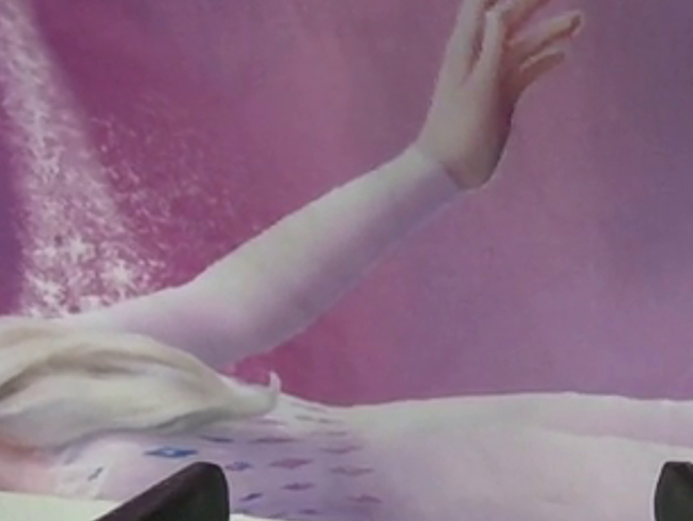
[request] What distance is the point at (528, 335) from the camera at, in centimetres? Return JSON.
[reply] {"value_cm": 19.3}
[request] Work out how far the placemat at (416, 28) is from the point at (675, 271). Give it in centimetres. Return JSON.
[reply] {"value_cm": 6.8}
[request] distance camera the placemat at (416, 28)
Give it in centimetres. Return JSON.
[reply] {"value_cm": 15.8}
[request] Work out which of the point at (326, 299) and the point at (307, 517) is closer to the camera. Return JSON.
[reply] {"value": "point at (326, 299)"}
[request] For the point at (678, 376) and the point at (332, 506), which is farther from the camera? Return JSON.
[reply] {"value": "point at (332, 506)"}
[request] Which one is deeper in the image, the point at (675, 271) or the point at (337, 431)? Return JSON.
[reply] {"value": "point at (337, 431)"}
